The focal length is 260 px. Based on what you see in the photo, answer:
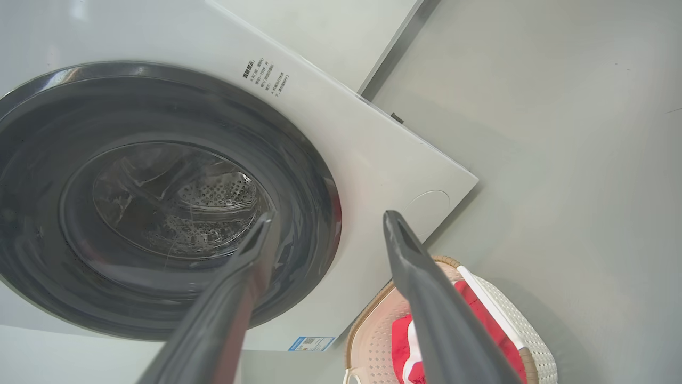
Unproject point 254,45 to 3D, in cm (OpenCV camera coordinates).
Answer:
(-10.2, -19.8, 30.7)

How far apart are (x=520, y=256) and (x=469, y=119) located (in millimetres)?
369

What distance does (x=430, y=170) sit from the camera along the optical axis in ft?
1.581

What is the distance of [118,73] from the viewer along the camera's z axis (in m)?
0.275

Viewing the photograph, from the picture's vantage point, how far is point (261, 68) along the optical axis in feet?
1.053

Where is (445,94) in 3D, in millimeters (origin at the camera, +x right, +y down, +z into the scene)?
(303, -347, 762)

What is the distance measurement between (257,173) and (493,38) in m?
0.710

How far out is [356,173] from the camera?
0.438 m

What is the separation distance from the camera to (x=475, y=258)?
51.9cm

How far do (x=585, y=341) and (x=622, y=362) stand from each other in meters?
0.044

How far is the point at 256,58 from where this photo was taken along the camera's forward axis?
314mm

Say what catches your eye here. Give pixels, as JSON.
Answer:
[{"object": "basket", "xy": [532, 330]}]

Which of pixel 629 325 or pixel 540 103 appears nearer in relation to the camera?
pixel 629 325

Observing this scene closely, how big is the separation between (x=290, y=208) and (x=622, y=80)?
583mm

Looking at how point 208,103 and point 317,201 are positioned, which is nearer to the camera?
point 208,103

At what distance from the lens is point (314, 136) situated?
384mm

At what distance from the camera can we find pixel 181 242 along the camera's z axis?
484 mm
